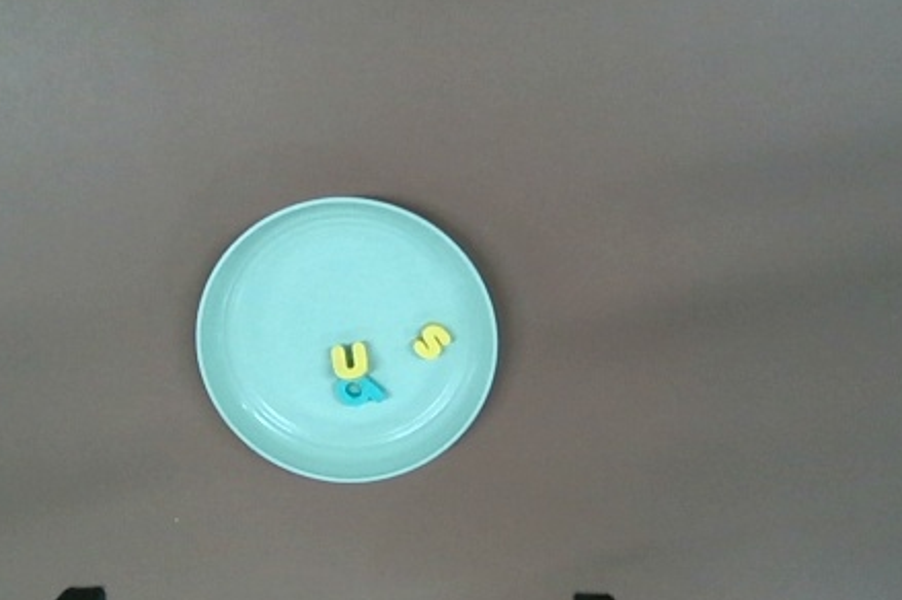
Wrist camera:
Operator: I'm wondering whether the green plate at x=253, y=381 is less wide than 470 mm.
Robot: yep
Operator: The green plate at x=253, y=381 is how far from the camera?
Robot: 549 mm
